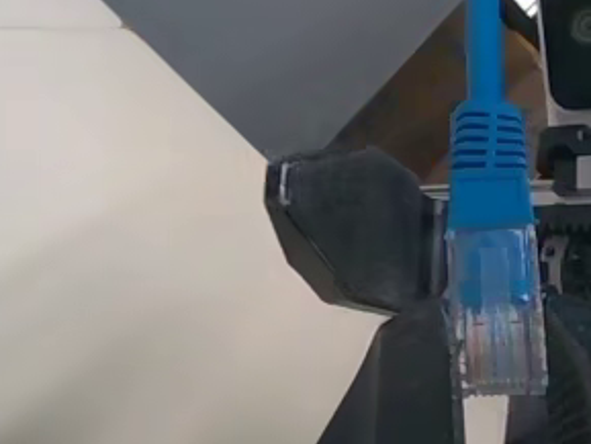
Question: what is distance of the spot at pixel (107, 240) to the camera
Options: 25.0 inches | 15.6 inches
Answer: 15.6 inches

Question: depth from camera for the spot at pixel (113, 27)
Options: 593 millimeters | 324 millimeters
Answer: 593 millimeters

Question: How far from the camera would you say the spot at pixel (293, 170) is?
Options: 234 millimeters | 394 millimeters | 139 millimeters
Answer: 139 millimeters

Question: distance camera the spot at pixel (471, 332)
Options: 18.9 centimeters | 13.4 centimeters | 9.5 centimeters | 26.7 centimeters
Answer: 9.5 centimeters

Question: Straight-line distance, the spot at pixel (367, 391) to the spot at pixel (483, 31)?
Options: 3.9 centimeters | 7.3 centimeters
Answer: 7.3 centimeters

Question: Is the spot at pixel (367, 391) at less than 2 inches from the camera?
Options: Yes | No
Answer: No

